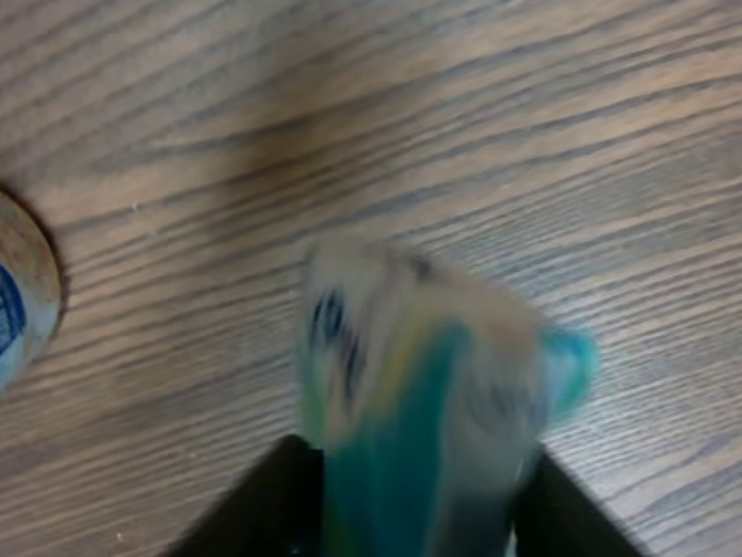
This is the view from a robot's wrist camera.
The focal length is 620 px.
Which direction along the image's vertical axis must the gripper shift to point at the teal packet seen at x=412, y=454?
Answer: Up
